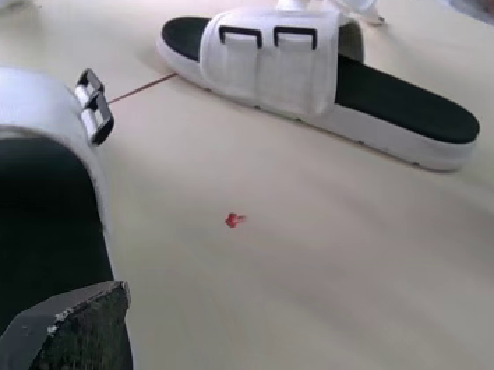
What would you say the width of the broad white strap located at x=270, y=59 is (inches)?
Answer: 2.5
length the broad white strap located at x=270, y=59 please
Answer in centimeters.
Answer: 9.6
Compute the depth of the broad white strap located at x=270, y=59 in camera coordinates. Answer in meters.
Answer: 0.380
